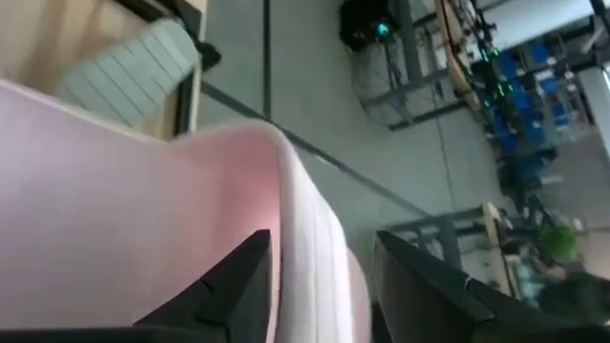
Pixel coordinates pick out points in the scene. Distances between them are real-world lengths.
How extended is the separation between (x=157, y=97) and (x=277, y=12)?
2.431 meters

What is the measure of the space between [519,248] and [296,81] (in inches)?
75.85

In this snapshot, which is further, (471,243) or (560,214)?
(560,214)

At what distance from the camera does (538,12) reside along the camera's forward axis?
3.705m

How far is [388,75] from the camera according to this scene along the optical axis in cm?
355.2

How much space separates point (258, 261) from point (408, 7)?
371.1cm

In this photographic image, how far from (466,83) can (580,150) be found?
8.041ft

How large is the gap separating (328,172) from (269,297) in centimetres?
256.6

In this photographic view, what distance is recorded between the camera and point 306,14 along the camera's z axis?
10.069ft

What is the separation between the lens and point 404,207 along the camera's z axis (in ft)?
11.670

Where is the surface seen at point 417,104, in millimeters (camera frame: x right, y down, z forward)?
(1128, -672, 3827)

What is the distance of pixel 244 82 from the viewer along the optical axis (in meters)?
2.200

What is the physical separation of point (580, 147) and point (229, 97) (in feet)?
14.847

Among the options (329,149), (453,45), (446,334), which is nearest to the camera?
(446,334)

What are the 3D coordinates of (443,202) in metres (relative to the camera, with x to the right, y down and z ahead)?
(1.649, 0.374, 4.540)

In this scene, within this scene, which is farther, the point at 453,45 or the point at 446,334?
the point at 453,45

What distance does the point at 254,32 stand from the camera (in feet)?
7.934

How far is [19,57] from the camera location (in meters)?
0.444

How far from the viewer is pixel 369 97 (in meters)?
3.528

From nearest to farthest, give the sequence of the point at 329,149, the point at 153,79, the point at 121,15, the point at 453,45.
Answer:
1. the point at 153,79
2. the point at 121,15
3. the point at 329,149
4. the point at 453,45

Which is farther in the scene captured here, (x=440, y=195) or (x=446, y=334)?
(x=440, y=195)

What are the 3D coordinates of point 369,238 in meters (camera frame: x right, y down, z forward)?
(0.482, 0.506, 2.850)

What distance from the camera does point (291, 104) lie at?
8.306ft
